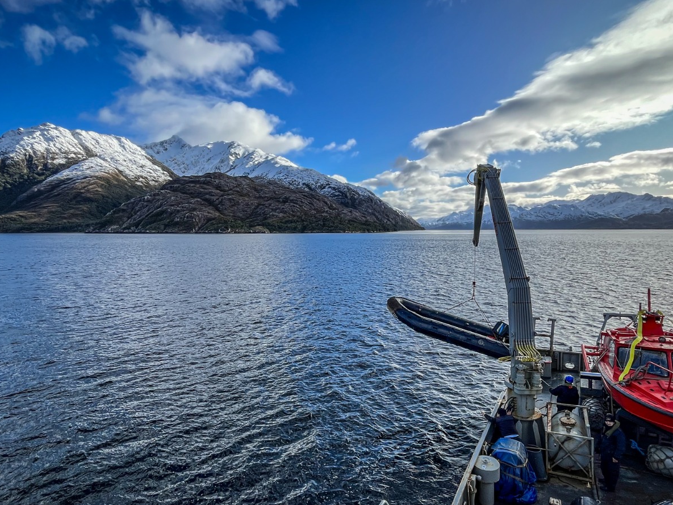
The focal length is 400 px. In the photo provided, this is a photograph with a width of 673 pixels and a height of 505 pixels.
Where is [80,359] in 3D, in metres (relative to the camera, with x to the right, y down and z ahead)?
(-17.65, 7.46, 27.88)

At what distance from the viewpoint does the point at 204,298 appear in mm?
48461

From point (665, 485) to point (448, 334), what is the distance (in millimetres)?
12142

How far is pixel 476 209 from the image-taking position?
2037 cm

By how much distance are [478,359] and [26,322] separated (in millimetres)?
39401

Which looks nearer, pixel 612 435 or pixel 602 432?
pixel 612 435

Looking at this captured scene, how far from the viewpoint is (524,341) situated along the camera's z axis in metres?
14.8

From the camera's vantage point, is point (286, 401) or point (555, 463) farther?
point (286, 401)

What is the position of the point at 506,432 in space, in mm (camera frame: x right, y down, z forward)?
(6004, 6367, 13671)

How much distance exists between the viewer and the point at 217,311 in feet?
138

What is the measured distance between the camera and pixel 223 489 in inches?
602

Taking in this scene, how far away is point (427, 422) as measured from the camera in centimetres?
2012

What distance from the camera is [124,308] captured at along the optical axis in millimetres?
42402

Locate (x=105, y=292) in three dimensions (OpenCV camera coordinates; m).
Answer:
(-29.25, 5.18, 51.23)

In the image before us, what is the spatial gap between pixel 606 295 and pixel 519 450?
4587 cm

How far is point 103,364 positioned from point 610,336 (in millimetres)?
30505

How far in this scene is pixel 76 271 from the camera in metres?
70.0

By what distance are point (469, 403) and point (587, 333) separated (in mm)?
17514

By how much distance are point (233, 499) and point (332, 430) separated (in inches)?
232

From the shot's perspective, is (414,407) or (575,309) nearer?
(414,407)

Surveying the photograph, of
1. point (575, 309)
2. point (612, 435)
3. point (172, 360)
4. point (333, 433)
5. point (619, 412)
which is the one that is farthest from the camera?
point (575, 309)

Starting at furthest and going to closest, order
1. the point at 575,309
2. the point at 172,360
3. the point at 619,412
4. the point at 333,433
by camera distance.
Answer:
1. the point at 575,309
2. the point at 172,360
3. the point at 333,433
4. the point at 619,412

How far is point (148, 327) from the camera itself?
35363 mm
